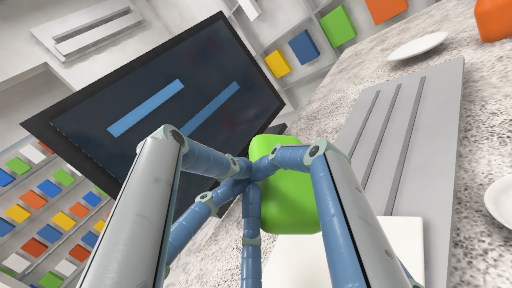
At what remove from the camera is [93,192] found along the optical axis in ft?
9.680

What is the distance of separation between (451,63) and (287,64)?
6.575 ft

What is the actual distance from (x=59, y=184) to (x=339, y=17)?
3.700 metres

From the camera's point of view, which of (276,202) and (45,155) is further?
(45,155)

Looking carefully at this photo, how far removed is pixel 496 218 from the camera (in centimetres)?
25.7

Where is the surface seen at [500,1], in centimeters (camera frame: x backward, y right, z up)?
(-49.5, 56.2, 32.8)

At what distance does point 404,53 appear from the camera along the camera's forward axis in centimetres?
69.7

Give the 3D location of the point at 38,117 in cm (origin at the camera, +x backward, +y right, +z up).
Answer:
(-48.5, -49.0, 6.0)

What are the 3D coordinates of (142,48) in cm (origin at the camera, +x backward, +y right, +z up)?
(-303.1, -159.7, 134.4)

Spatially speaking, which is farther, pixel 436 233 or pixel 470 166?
pixel 470 166

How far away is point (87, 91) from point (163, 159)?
2.085ft

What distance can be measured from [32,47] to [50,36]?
0.703 feet

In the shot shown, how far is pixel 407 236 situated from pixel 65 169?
3.687 metres

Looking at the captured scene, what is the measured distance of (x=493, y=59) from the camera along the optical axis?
0.501 metres

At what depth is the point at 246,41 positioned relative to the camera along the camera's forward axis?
2.569m

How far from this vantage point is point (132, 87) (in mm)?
598

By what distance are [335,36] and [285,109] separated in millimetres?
1214

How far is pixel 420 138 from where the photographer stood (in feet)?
1.358

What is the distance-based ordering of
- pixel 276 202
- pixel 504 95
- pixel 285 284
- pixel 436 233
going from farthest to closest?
pixel 504 95 → pixel 285 284 → pixel 436 233 → pixel 276 202

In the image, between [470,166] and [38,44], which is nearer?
[470,166]

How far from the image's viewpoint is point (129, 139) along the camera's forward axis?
0.578m

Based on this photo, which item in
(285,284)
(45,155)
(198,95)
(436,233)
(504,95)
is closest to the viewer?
(436,233)

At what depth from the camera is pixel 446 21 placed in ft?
2.603
